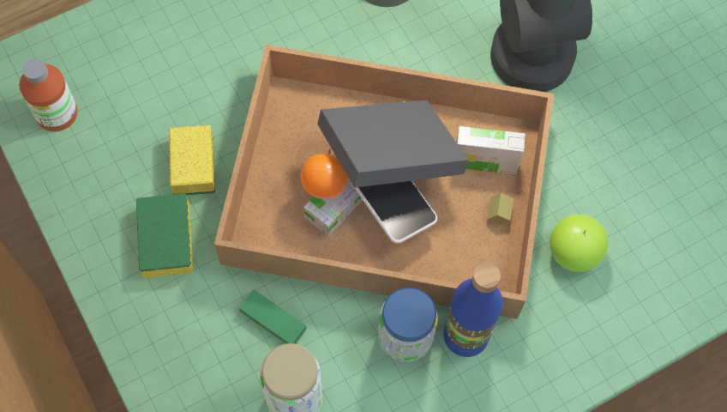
the box located at (491,149) depth estimate (meters)	1.5
lens-to-sponge located at (164,235) distance (meters)	1.5
3D dist the jar located at (407,324) to point (536,59) (meters)	0.4
point (173,267) depth (meters)	1.5
depth reading for point (714,209) (meters)	1.5
the jar located at (407,324) depth value (meters)	1.4
point (583,27) depth from viewpoint (meters)	1.5
